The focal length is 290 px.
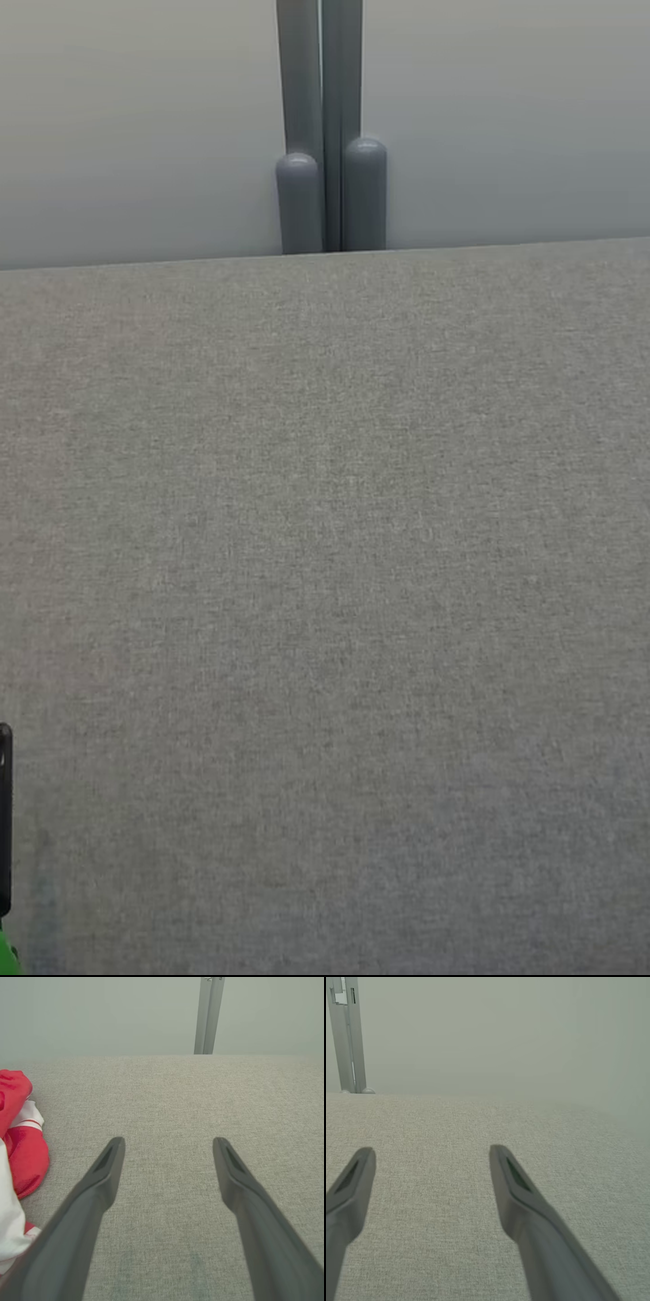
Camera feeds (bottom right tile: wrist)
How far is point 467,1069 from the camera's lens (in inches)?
31.50

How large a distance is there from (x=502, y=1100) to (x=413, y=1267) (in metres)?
0.345

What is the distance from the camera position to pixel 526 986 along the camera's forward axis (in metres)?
0.715

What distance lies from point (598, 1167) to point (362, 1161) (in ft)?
1.070

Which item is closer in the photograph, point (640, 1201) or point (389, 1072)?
point (640, 1201)

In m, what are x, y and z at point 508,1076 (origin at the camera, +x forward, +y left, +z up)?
(0.833, -0.056, 0.176)

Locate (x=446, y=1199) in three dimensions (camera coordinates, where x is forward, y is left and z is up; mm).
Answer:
(272, 39, -58)

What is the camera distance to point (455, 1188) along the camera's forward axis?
28.7cm

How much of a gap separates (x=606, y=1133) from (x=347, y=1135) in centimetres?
36.0

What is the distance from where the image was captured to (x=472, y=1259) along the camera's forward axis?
0.228m

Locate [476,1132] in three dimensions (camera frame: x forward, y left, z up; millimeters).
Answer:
(387, 16, 8)

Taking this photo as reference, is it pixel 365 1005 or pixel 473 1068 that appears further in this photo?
pixel 473 1068

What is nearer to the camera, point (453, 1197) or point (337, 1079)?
point (453, 1197)

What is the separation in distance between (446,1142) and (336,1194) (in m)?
0.275

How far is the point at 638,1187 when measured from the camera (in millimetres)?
352

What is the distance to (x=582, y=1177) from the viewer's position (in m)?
0.345

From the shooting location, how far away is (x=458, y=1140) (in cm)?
36.1

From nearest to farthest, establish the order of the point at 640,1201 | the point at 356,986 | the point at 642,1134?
the point at 640,1201, the point at 356,986, the point at 642,1134

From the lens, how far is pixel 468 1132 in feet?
1.258

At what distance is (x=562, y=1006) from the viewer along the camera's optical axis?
0.757 meters

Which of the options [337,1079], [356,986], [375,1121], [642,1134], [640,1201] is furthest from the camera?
[642,1134]

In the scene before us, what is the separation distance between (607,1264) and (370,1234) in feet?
0.630

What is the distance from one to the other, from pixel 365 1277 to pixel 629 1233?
0.231 meters
